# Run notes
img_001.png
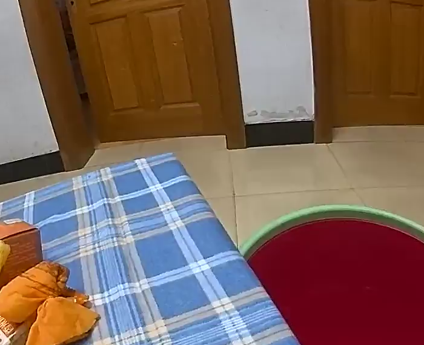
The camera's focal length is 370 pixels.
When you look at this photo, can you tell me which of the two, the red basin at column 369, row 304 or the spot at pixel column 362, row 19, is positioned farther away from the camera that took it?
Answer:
The spot at pixel column 362, row 19
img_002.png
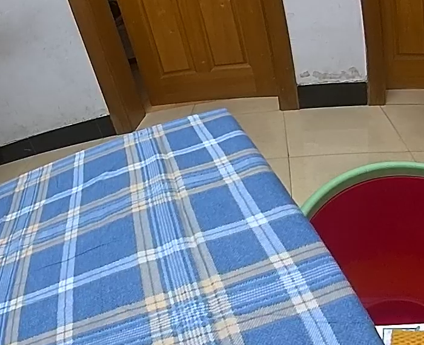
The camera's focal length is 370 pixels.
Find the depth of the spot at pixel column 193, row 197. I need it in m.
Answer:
0.32 m
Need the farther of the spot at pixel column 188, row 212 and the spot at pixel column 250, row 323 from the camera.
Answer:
The spot at pixel column 188, row 212
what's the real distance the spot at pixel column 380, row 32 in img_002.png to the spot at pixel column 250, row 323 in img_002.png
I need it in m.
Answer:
1.76 m
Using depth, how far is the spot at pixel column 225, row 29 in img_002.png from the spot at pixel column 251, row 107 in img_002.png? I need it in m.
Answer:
0.45 m
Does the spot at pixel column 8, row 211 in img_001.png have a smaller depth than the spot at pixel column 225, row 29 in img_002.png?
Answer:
Yes
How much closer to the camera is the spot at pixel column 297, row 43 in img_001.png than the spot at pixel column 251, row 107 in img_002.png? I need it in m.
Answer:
0.28 m
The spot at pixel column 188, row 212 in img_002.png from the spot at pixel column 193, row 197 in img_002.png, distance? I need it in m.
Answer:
0.02 m
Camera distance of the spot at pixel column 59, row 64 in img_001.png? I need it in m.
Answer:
1.81 m
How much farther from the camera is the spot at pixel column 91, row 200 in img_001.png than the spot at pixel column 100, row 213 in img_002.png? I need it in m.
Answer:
0.07 m
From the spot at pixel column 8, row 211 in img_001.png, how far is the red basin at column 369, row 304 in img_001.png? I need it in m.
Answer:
0.46 m
